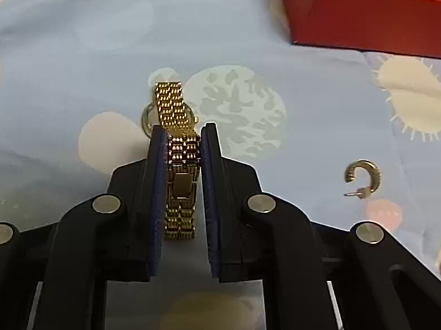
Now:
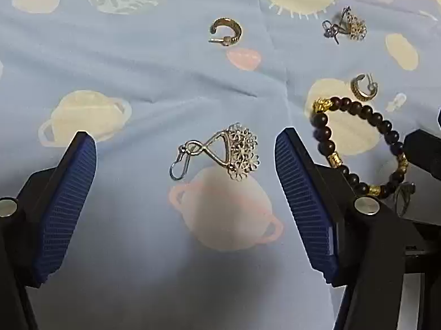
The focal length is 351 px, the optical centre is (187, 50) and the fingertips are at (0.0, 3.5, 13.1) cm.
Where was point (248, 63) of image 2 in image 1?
[390, 222]
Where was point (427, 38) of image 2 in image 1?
out of view
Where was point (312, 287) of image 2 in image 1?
out of view
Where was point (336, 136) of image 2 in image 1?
out of view
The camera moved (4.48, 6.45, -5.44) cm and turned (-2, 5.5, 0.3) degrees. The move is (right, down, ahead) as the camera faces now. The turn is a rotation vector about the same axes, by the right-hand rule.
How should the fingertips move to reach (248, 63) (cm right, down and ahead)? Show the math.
Match in image 1: (390, 222)
Lens distortion: too large to triangulate
Depth by eye ≈ 19.3 cm
Right of the camera = (x − centre x) × depth ÷ focal length = (248 − 187) × 19.3 ÷ 351 = 3.4 cm
Down from the camera = (y − centre y) × depth ÷ focal length = (63 − 50) × 19.3 ÷ 351 = 0.7 cm
Offset = (right, down, depth) − fingertips = (3.4, 0.7, 19.3) − (0.0, 3.5, 13.1) = (3.4, -2.8, 6.2) cm
If I closed now, would that point be between the fingertips? no
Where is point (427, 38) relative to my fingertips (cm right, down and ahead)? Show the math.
Match in image 1: out of view, so can't triangulate
Depth by eye ≈ 24.5 cm
Right of the camera ≈ 20.2 cm
Down from the camera ≈ -1.1 cm
Offset = (right, down, depth) − fingertips = (20.2, -1.1, 24.5) − (0.0, 3.5, 13.1) = (20.2, -4.6, 11.4) cm
If I closed now, would that point be between the fingertips? no
